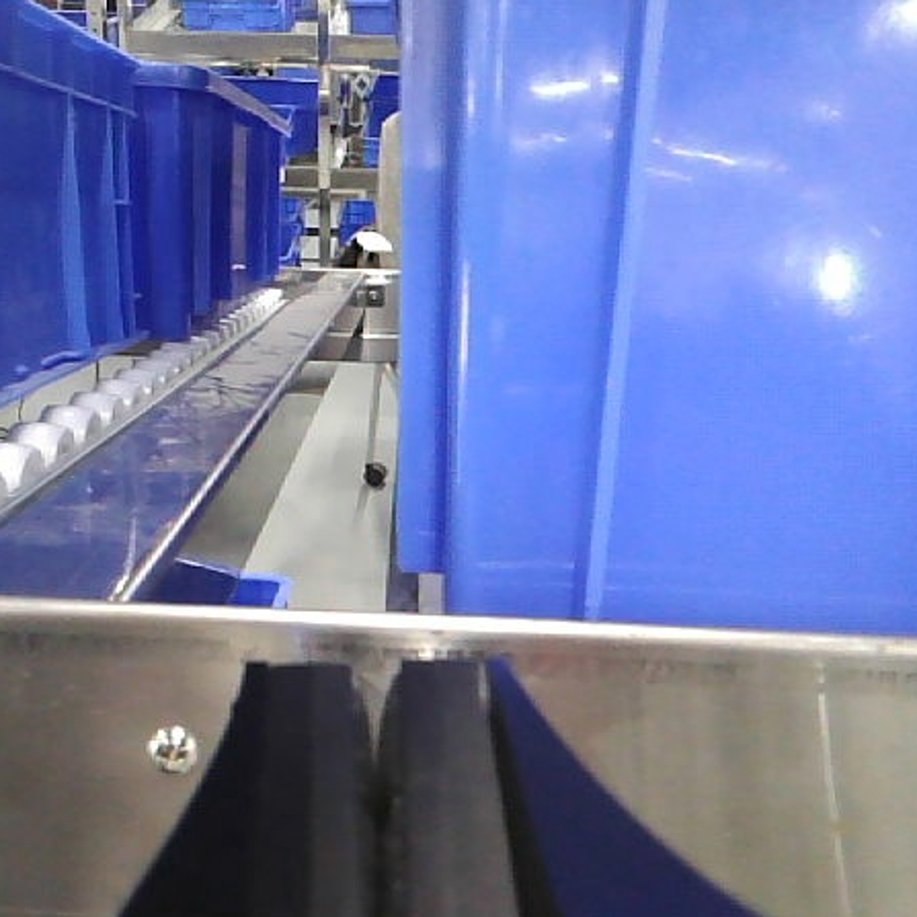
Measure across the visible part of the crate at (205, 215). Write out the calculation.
Real size ≈ 16.5 cm
Endpoints: (199, 321), (214, 75)
Size in the image = √((214 - 199)² + (321 - 75)²) = 246 px
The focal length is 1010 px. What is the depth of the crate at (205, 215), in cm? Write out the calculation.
Distance from the camera = focal length · real size / size in the image = 1010 · 16.5 / 246 = 67.7 cm
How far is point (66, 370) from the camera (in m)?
0.491
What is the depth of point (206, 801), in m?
0.088
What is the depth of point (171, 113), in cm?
61.2
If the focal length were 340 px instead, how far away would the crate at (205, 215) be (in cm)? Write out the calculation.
Distance from the camera = focal length · real size / size in the image = 340 · 16.5 / 246 = 22.8 cm
